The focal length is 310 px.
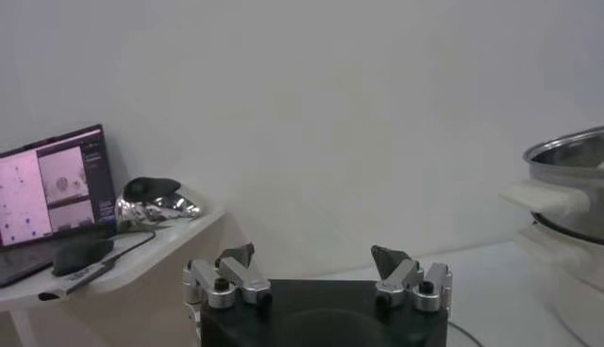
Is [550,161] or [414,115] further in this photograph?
[414,115]

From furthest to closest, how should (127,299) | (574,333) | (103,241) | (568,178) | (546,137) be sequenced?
1. (127,299)
2. (546,137)
3. (103,241)
4. (574,333)
5. (568,178)

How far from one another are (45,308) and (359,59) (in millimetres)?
1092

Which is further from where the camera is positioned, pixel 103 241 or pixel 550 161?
pixel 103 241

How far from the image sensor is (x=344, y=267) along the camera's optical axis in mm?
706

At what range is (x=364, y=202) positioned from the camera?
0.675 m

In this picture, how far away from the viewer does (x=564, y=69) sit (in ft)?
1.861

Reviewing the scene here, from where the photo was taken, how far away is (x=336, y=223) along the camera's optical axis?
694 mm

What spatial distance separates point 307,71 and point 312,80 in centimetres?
2.3

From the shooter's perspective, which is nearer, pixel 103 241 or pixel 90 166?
pixel 103 241

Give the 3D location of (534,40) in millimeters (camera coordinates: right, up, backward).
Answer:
(428, 249, -569)

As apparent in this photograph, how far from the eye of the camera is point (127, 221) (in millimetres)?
683

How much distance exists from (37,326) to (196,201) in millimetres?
705

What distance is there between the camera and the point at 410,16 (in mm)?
599

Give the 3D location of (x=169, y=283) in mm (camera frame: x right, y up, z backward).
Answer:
(-349, -282, -803)

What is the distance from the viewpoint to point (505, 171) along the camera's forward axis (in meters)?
0.615

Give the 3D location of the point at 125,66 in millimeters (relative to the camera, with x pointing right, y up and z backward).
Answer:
(-412, 252, -715)

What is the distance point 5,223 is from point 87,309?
311mm

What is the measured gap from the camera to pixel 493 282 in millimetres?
512

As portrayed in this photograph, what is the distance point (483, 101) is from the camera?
1.971 ft

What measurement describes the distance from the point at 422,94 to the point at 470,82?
0.300ft

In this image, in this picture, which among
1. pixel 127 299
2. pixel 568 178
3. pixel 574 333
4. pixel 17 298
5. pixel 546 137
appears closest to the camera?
pixel 568 178

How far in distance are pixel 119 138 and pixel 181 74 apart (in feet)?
0.744
